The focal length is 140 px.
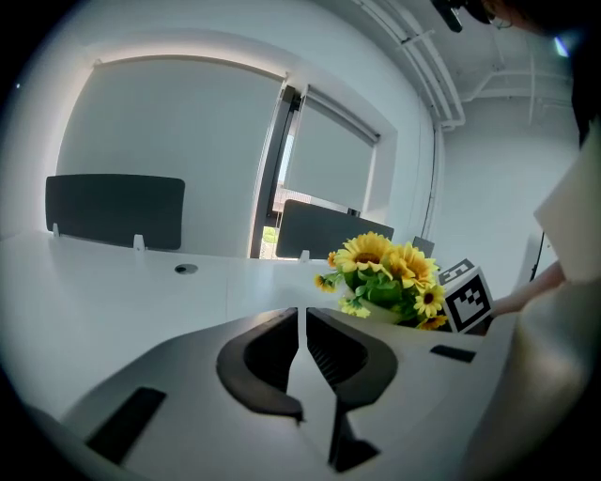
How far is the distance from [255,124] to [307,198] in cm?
50.3

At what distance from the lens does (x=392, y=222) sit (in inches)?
38.53

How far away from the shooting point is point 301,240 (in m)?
0.580

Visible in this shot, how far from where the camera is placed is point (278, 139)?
70.3cm

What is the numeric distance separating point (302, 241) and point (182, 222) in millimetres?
535

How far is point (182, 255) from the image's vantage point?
406 millimetres

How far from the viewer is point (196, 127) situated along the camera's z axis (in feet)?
1.421

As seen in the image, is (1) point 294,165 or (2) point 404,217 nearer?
(1) point 294,165

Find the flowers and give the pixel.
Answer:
[385,271]

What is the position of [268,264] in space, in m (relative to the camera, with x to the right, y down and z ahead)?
(-0.117, 0.092, 0.514)

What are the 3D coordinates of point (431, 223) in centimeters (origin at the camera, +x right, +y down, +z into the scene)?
(161.4, -20.4, 136.6)

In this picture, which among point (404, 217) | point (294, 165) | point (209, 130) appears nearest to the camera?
point (209, 130)

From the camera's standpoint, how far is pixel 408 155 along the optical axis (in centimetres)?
91.6

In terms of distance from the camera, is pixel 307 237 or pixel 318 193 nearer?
pixel 307 237

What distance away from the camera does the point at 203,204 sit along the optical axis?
0.540 meters

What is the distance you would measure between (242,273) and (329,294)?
26.4cm

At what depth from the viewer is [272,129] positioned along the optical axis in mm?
670

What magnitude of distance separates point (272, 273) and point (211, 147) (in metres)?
0.591
